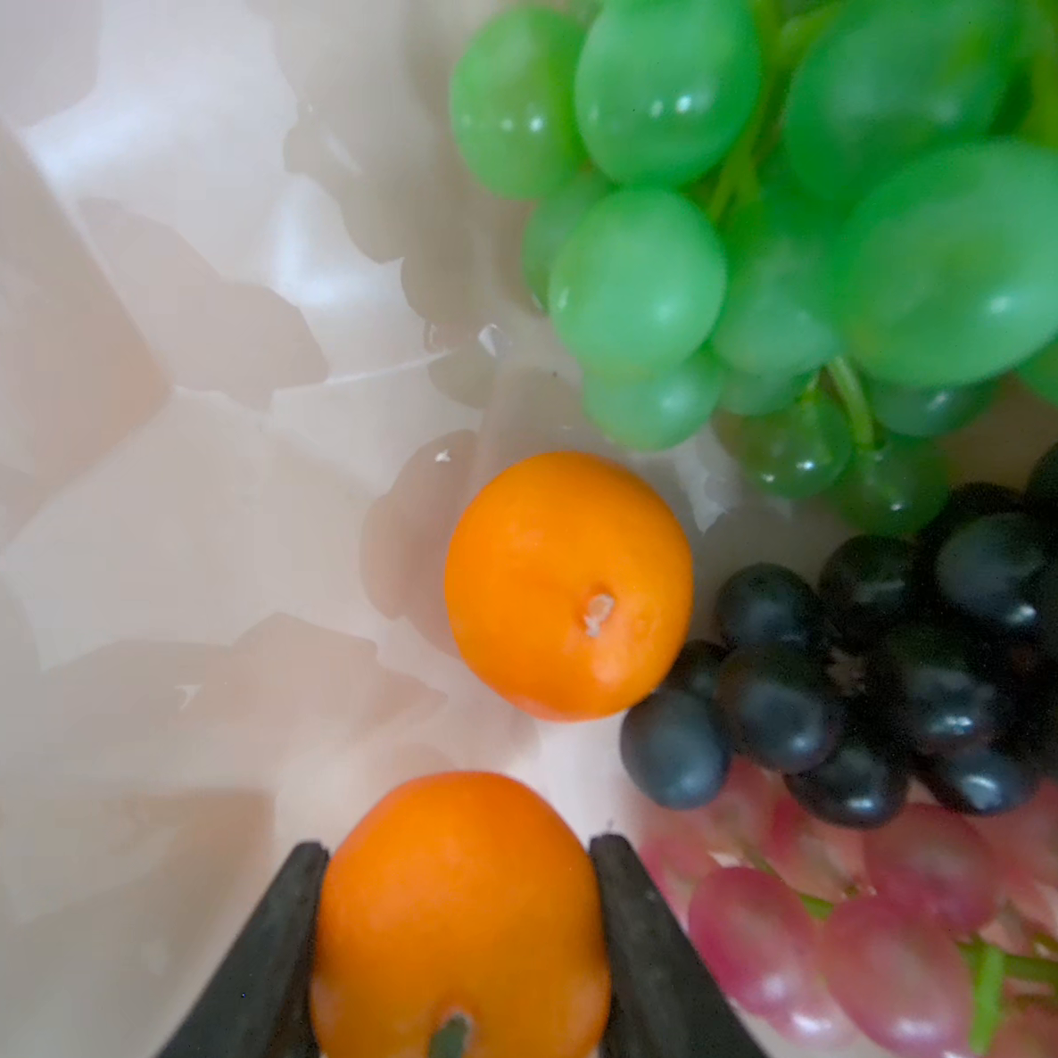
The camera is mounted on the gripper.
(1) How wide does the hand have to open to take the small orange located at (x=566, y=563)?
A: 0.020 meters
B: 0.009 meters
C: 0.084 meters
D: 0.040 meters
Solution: D
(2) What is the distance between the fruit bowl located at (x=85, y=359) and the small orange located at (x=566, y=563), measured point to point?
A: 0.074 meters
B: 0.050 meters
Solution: A
